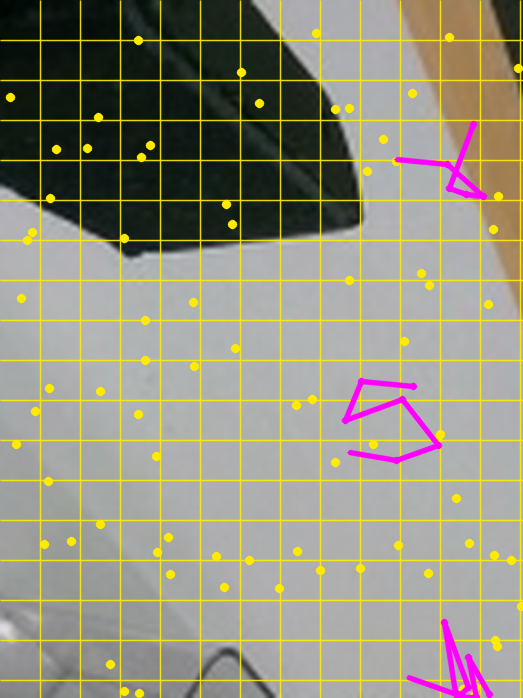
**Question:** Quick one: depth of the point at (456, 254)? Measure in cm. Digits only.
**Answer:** 48.7

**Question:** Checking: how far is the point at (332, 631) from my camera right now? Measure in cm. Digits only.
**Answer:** 41.1

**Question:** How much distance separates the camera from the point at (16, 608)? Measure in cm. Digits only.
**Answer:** 27.8

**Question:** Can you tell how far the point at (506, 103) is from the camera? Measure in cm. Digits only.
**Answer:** 56.0

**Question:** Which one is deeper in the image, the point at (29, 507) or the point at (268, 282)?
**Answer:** point at (268, 282)

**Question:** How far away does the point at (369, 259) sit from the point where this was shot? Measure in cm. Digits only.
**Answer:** 43.7

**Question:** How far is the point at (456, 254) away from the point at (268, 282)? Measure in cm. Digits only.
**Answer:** 13.2

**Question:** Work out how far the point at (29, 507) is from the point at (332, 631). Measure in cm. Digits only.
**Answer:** 16.2

